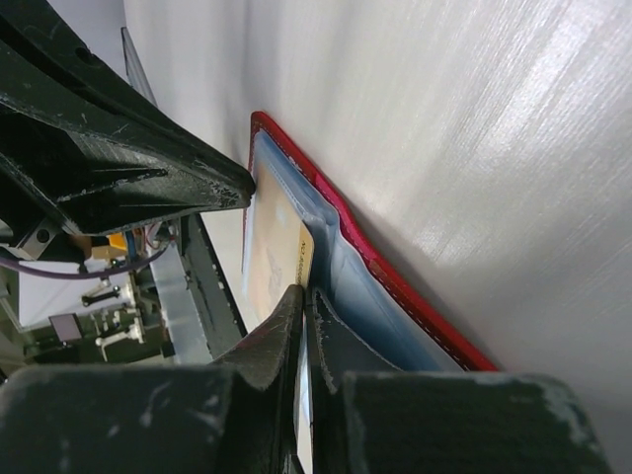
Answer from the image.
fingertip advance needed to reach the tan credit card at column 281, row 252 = 0.7 inches.
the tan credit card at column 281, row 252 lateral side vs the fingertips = Left.
